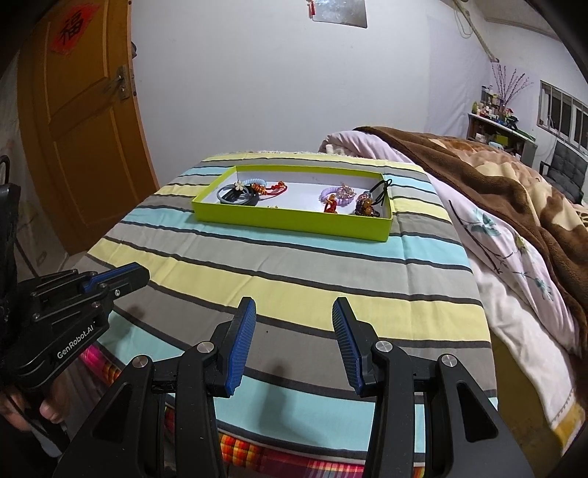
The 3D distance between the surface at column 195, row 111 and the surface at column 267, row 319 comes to 1391 millimeters.
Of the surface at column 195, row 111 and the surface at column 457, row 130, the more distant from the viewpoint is the surface at column 457, row 130.
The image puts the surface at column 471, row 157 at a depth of 617 millimeters.
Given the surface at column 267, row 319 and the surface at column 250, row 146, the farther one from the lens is the surface at column 250, row 146.
